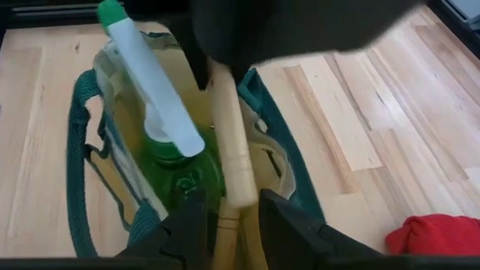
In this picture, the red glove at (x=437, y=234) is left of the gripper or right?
Hmm, right.
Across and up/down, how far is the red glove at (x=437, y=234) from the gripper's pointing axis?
Shift 7.6 in right and 3.7 in down.
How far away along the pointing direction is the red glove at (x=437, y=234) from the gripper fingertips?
Something like 4.1 in.
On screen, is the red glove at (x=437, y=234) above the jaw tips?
No.
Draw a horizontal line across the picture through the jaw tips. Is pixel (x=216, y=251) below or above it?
Pixel (x=216, y=251) appears below the jaw tips in the picture.
